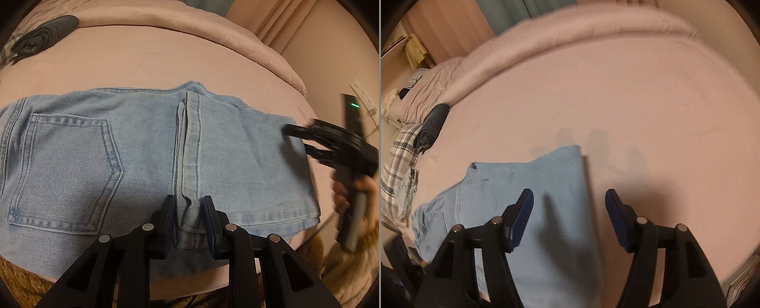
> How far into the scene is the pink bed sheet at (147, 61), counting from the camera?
The camera is 0.186 meters from the pink bed sheet at (147, 61).
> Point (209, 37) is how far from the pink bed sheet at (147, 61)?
Straight line: 0.325 meters.
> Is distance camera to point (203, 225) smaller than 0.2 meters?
yes
